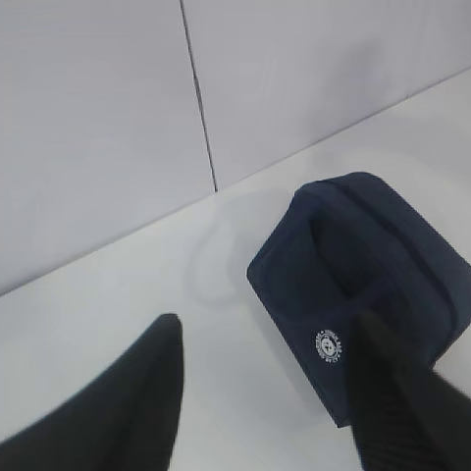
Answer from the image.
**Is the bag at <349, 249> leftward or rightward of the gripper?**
right

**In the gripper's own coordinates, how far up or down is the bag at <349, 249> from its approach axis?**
down: 11.4 cm

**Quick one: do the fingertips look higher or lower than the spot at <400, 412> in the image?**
higher

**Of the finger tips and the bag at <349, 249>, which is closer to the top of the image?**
the bag at <349, 249>

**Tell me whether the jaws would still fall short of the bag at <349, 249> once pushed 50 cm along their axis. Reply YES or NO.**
NO

